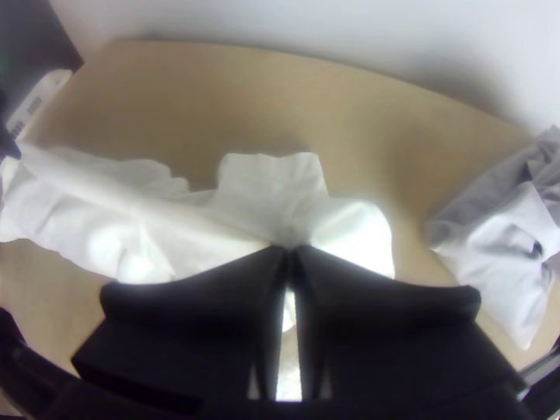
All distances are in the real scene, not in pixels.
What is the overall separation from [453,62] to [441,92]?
0.246ft

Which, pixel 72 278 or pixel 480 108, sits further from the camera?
pixel 480 108

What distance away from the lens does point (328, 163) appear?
0.935 ft

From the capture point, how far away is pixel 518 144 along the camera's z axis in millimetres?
254

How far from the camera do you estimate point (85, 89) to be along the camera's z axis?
18.37 inches

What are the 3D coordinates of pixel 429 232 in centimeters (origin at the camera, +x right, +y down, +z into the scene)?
(13.5, 2.4, 21.5)

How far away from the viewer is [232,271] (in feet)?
0.233

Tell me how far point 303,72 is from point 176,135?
0.208m

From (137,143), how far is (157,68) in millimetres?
204

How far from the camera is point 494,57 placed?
283 mm

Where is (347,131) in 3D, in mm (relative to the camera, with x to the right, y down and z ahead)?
(80, -93, 301)

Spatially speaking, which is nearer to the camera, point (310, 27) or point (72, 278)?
point (72, 278)

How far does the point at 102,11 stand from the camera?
1.944 feet

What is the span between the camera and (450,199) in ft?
0.804

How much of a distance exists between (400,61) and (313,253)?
0.481 m

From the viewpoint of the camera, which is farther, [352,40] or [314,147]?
[352,40]

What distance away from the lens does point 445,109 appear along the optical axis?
296 millimetres

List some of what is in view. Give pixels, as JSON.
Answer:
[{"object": "cloth", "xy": [268, 187]}]
